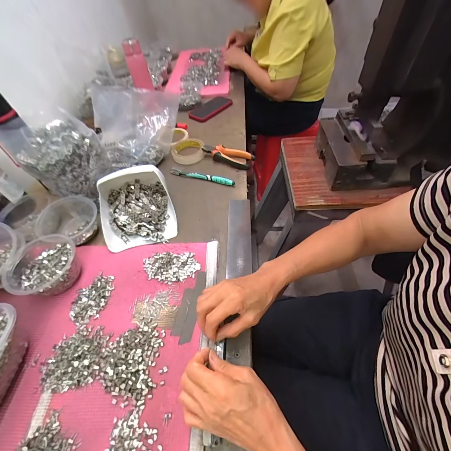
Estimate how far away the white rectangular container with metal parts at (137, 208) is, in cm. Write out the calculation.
Opposite edges: (126, 168), (144, 245)
Physical size across the line of sight ≈ 17.3 cm
Size in the image = √((144 − 126)² + (245 − 168)²) = 79 px
Focal length ≈ 230 px
Depth = focal length × physical size ÷ size in the image = 230 × 17.3 ÷ 79 = 50.4 cm
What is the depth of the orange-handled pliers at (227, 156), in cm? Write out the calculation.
Opposite edges: (201, 147), (250, 163)
Physical size across the line of sight ≈ 14.3 cm
Size in the image = √((250 − 201)² + (163 − 147)²) = 52 px
Depth = focal length × physical size ÷ size in the image = 230 × 14.3 ÷ 52 = 63.2 cm
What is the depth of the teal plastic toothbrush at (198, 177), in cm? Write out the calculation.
Opposite edges: (170, 170), (235, 183)
Physical size across the line of sight ≈ 17.2 cm
Size in the image = √((235 − 170)² + (183 − 170)²) = 66 px
Depth = focal length × physical size ÷ size in the image = 230 × 17.2 ÷ 66 = 59.9 cm
